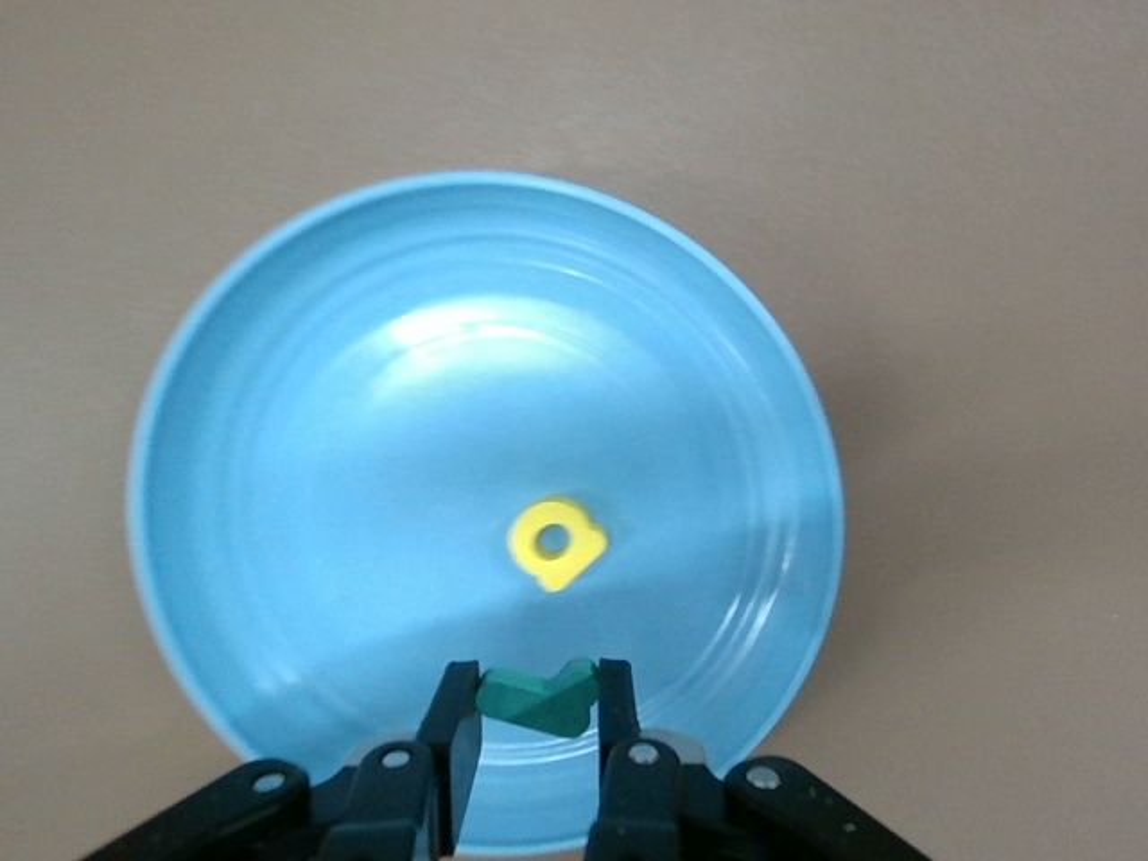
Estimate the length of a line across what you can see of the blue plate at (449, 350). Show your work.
Real size: about 19.3 cm
Edges: (130, 480), (837, 467)
Size in the image = sqrt((837 - 130)^2 + (480 - 467)^2) = 707 px
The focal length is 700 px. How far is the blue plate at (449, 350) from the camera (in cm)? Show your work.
Distance from the camera = focal length * real size / size in the image = 700 * 19.3 / 707 = 19.1 cm
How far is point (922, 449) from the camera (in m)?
0.209
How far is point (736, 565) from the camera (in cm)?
20.5
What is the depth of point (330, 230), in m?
0.184
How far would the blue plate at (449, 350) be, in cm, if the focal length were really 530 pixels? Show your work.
Distance from the camera = focal length * real size / size in the image = 530 * 19.3 / 707 = 14.5 cm
